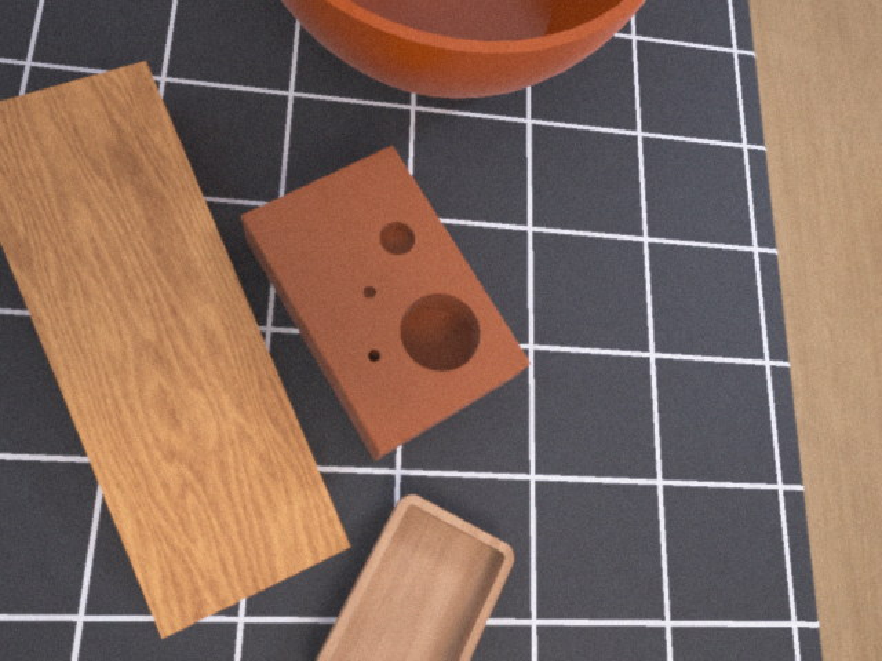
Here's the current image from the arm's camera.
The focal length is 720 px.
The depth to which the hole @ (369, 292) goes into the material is 0.003m.
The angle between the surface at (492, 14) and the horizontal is 0 degrees.
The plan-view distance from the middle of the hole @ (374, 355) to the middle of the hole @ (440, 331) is 0.026m.
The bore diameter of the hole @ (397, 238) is 0.013m.
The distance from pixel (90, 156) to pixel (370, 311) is 0.115m.
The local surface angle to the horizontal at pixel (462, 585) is 0 degrees.
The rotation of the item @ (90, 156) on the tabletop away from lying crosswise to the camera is 65 degrees.
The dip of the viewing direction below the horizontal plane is 72 degrees.
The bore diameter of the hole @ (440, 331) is 0.030m.
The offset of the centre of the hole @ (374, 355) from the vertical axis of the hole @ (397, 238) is 0.046m.
